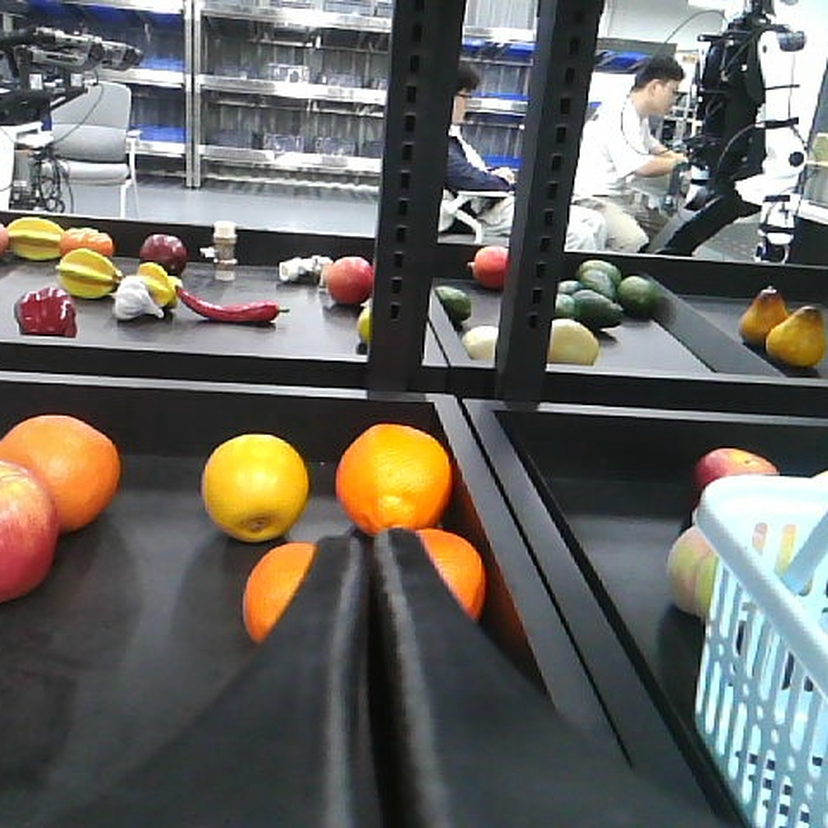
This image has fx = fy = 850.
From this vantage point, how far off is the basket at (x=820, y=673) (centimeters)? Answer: I'd estimate 34.5cm.
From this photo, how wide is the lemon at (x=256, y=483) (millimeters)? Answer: Around 82mm, I'd say.
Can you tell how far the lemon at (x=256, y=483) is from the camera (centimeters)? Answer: Depth: 64.1cm.
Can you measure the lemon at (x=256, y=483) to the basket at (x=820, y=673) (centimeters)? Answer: ~40.0cm
